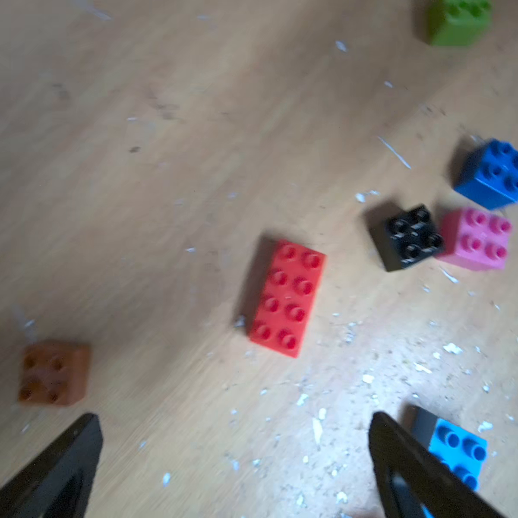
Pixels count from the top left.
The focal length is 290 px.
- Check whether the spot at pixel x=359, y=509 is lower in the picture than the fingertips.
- Yes.
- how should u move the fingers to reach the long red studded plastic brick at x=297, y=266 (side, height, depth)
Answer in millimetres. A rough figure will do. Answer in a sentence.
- Head 43 mm right, 4 mm up and 98 mm forward.
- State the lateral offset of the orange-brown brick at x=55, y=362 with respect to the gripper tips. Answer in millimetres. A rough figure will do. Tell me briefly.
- Best guess: 101 mm left.
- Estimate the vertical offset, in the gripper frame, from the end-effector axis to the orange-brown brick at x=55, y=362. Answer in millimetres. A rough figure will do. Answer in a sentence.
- The TCP, moving up or down in the gripper's frame to center on the orange-brown brick at x=55, y=362, needs to go 37 mm down.
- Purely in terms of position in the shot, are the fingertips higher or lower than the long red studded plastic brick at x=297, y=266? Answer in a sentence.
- The fingertips are lower in the shot.
